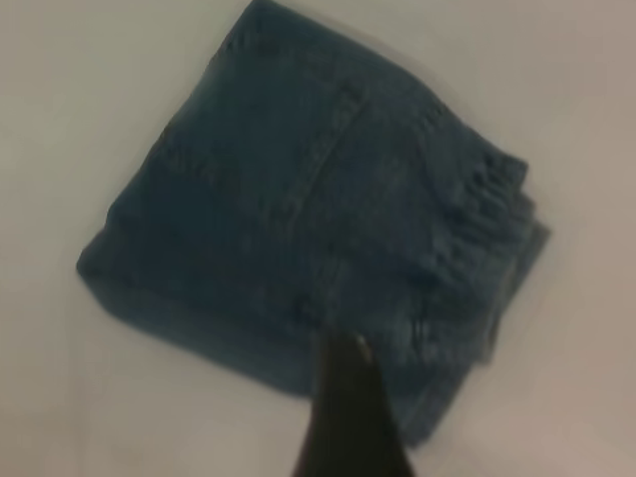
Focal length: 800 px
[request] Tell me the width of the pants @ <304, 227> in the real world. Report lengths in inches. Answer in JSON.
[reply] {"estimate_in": 10.6}
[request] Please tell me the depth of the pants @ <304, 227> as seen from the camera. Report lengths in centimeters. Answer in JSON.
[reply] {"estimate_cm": 55.9}
